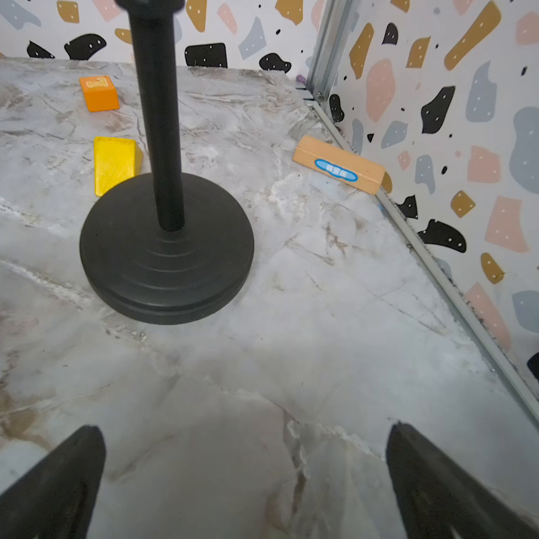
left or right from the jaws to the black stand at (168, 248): Left.
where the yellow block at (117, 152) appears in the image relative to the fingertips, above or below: Above.
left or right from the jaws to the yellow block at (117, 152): Left.
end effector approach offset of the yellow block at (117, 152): 17.7 centimeters.
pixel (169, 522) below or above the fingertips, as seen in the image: Below.
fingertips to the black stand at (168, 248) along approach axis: 10.9 centimeters.
